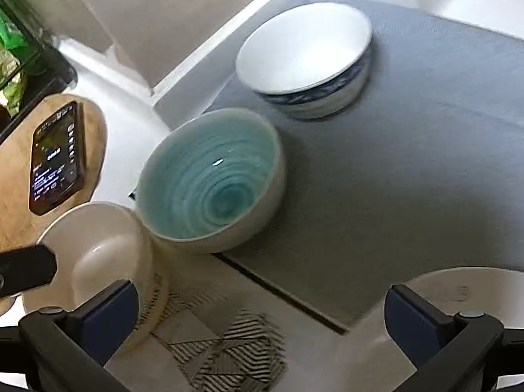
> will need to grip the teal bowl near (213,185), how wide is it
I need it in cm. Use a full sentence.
A grasp on the teal bowl near (213,185) requires a jaw opening of about 12.0 cm.
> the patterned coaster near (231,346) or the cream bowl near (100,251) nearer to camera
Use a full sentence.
The nearer to the camera, of the patterned coaster near (231,346) and the cream bowl near (100,251), is the patterned coaster.
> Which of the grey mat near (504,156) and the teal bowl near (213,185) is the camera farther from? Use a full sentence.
Comparing how far the grey mat near (504,156) and the teal bowl near (213,185) are from the camera, the farther is the teal bowl.
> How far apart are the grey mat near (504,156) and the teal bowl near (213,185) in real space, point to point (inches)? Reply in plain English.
Straight-line distance, the grey mat near (504,156) to the teal bowl near (213,185): 9.3 in.
